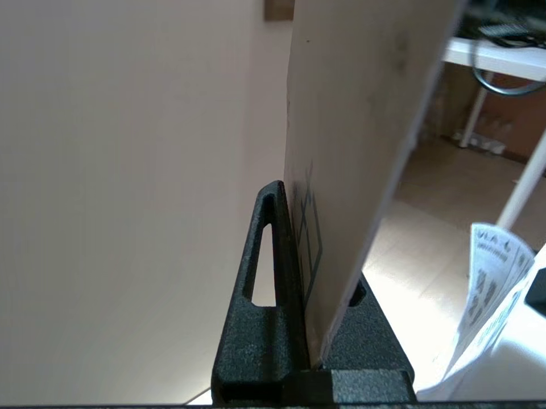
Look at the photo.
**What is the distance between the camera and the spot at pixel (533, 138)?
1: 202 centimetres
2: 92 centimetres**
1

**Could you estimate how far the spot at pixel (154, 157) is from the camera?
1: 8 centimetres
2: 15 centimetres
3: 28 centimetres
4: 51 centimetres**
4

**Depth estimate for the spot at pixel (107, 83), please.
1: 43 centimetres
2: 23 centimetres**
1

